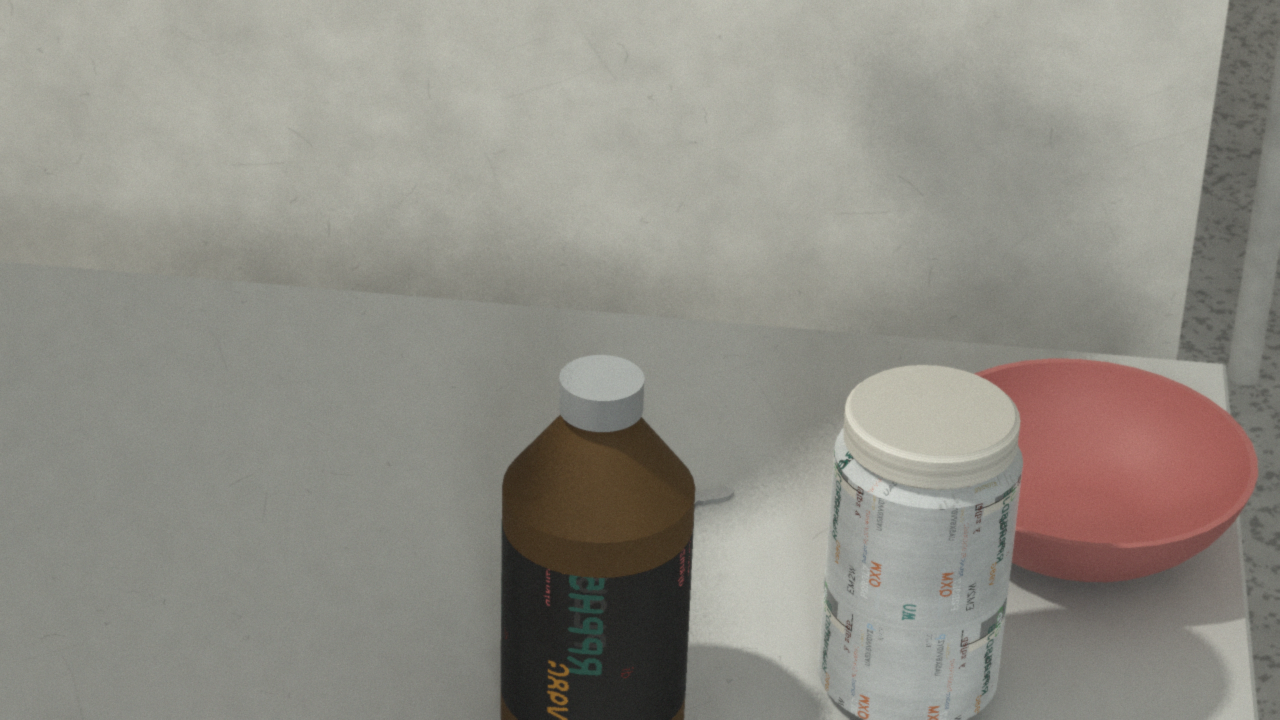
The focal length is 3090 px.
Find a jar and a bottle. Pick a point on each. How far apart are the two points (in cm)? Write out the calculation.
Jar: at (920, 545), depth ≈ 111.5 cm
Bottle: at (596, 559), depth ≈ 108.8 cm
Offset in the image plane ≈ 11.7 cm
Depth offset = 111.5 − 108.8 = 2.7 cm
Total distance = √(offset in the image plane² + depth offset²) = √(11.7² + 2.7²) = 12.0 cm
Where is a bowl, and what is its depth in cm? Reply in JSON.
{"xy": [1120, 469], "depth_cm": 130.8}
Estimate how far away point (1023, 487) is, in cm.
130.0
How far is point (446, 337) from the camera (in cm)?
139.5
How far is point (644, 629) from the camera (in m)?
1.110
